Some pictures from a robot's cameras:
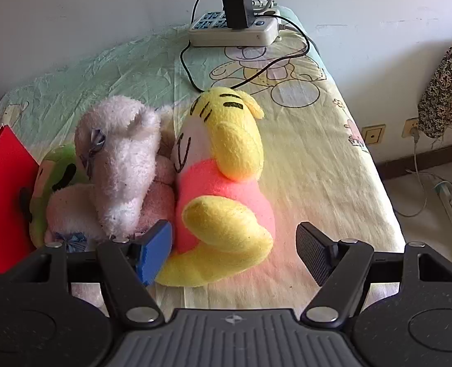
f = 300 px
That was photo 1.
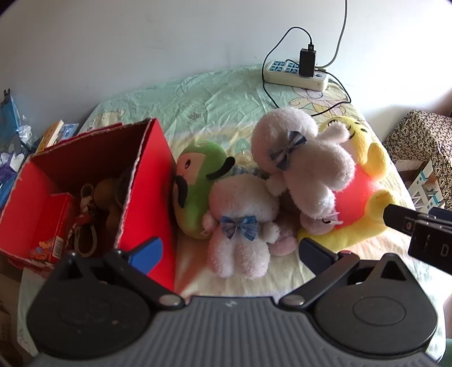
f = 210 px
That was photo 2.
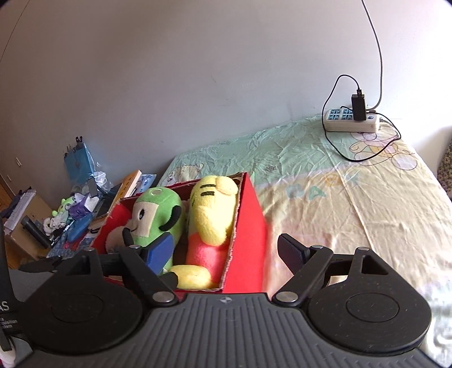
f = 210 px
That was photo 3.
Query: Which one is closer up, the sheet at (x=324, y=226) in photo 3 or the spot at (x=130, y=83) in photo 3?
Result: Comparing the sheet at (x=324, y=226) in photo 3 with the spot at (x=130, y=83) in photo 3, the nearer to the camera is the sheet at (x=324, y=226) in photo 3.
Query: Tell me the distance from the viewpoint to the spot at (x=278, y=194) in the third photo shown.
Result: The range from the camera to the spot at (x=278, y=194) in the third photo shown is 17.2 in.
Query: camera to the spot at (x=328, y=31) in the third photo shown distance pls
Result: The image puts the spot at (x=328, y=31) in the third photo shown at a depth of 18.0 in.
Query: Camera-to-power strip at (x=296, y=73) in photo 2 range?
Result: The scene depth at the power strip at (x=296, y=73) in photo 2 is 17.8 in.
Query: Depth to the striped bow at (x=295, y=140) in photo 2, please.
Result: The striped bow at (x=295, y=140) in photo 2 lies at roughly 7.4 in from the camera.
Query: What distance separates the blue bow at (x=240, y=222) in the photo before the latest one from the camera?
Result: The distance from the camera to the blue bow at (x=240, y=222) in the photo before the latest one is 8.6 in.
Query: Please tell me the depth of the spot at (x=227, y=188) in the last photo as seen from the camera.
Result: The spot at (x=227, y=188) in the last photo sits 10.2 in from the camera.
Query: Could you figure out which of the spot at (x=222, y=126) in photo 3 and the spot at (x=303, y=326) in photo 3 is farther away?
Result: Comparing the spot at (x=222, y=126) in photo 3 with the spot at (x=303, y=326) in photo 3, the object at greater depth is the spot at (x=222, y=126) in photo 3.
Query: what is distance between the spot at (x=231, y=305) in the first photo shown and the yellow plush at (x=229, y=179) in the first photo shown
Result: The spot at (x=231, y=305) in the first photo shown and the yellow plush at (x=229, y=179) in the first photo shown sit about 4.3 in from each other.
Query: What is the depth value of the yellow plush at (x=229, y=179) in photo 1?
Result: In camera coordinates, the yellow plush at (x=229, y=179) in photo 1 has a depth of 8.9 in.
